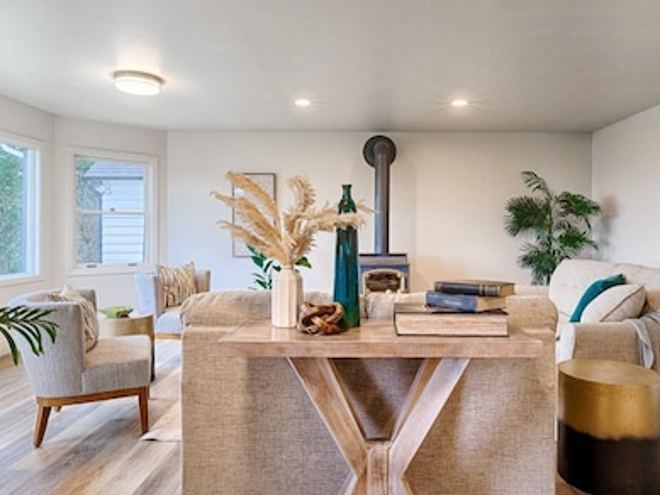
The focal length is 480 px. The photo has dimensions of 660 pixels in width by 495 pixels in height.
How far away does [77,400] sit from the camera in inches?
107

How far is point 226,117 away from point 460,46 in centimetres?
295

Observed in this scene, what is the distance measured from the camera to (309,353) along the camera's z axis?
4.55 ft

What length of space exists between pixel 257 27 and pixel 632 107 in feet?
11.9

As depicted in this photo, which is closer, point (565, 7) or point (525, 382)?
point (525, 382)

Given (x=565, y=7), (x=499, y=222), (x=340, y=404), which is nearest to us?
(x=340, y=404)

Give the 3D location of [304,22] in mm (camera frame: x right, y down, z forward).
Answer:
(-138, -1291, 2734)

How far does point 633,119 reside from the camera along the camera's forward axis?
4647 mm

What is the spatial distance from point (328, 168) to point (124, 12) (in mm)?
3332

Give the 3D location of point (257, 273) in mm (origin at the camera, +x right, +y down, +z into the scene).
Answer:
(-855, 306, 5908)

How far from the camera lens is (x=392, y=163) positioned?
568 cm

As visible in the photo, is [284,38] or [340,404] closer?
[340,404]

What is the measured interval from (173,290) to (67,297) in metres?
1.69

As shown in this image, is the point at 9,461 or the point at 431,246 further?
the point at 431,246

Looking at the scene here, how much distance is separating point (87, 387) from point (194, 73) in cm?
233

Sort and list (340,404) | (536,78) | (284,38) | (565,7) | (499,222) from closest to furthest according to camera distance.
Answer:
(340,404), (565,7), (284,38), (536,78), (499,222)

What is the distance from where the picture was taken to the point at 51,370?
105 inches

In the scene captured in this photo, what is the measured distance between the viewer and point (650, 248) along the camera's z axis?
14.5 feet

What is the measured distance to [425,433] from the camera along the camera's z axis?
4.95 feet

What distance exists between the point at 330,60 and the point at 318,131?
97.7 inches

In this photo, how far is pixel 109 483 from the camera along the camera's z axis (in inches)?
92.3

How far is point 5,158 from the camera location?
15.9 feet

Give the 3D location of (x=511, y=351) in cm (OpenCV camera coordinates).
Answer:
(50, 29, 131)
